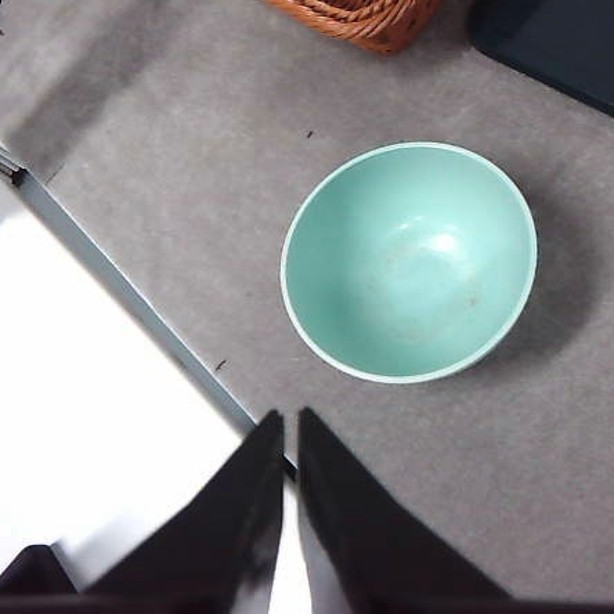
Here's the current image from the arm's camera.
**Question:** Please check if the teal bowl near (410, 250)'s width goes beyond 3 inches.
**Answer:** yes

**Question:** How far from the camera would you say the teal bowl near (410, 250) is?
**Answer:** 13.5 inches

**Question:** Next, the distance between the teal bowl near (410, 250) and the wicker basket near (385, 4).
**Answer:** 5.2 inches

